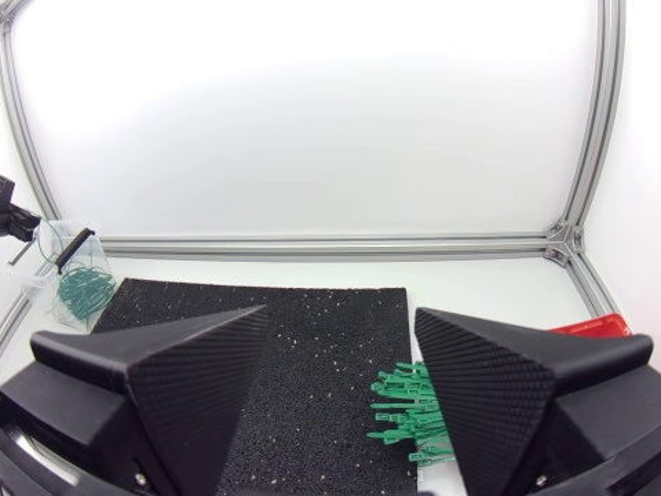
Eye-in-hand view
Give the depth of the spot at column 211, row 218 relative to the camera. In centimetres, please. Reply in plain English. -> About 63.2 centimeters.
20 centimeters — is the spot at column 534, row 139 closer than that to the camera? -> No
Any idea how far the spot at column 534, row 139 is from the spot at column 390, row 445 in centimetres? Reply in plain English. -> I get 53.4 centimeters.
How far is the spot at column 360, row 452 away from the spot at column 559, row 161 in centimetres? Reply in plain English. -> It's about 58.6 centimeters.
